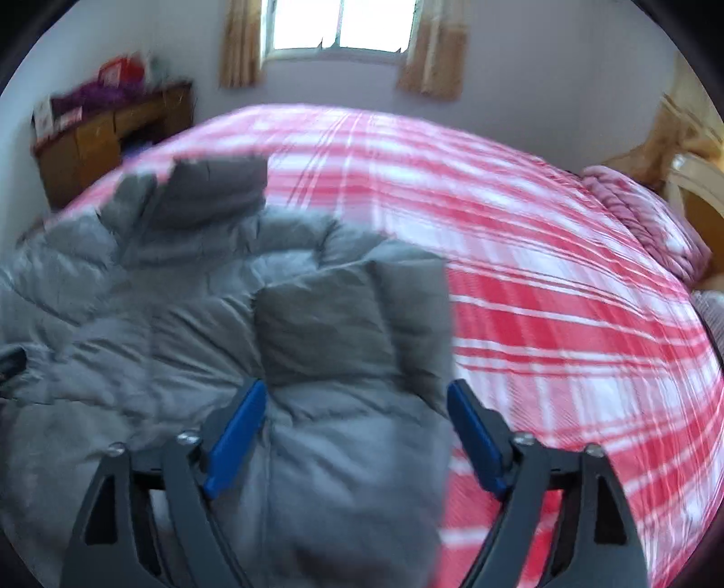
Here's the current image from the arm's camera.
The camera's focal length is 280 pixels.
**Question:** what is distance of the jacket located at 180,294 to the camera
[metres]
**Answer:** 0.153 metres.

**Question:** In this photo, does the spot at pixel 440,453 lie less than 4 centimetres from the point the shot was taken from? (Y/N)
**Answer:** N.

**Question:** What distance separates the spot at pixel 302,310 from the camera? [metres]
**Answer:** 0.137 metres.

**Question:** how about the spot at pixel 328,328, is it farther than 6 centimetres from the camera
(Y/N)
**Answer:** Y.

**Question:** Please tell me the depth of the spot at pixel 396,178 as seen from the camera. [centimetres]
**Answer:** 36.7 centimetres.

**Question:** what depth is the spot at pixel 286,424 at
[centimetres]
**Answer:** 10.6 centimetres.

